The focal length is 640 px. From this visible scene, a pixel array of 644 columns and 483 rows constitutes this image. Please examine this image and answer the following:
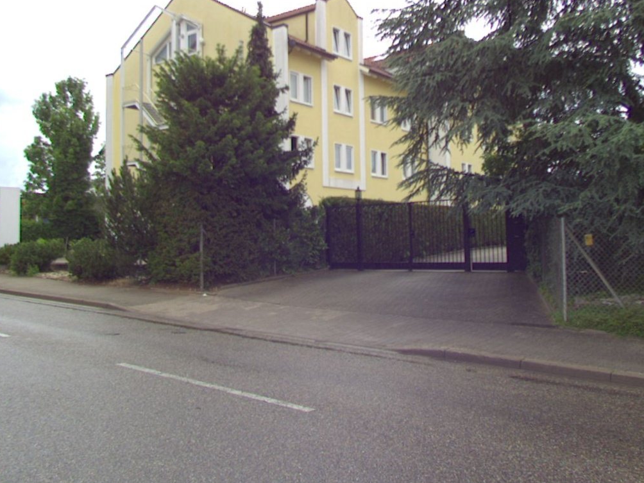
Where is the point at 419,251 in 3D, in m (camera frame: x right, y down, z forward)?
(3.52, 0.35, 23.35)

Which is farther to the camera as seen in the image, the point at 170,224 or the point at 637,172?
the point at 170,224

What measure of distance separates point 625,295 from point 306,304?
5.84 metres

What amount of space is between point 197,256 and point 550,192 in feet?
26.0

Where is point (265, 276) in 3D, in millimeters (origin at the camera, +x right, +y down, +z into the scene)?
(-1481, 892, 16792)

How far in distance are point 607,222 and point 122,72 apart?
1185 inches

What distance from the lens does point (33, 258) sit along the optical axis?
20347mm

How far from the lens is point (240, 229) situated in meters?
15.7

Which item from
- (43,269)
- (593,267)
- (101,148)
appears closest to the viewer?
(593,267)

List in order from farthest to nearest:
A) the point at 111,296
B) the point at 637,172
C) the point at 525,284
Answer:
the point at 111,296
the point at 525,284
the point at 637,172

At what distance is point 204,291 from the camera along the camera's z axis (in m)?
15.0

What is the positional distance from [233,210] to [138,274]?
315cm

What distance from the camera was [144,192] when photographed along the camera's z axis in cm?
1590

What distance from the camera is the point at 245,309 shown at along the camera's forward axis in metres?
12.9

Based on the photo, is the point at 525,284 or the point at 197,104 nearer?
the point at 525,284

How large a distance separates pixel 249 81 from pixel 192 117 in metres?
2.09

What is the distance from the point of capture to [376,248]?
21098mm

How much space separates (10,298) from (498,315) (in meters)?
11.8

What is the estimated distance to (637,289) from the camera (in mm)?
11195

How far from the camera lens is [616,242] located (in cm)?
1182

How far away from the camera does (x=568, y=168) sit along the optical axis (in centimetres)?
1232

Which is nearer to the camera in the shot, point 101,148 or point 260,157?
point 260,157

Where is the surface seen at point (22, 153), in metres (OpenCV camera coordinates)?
(-19.53, -5.54, 40.75)
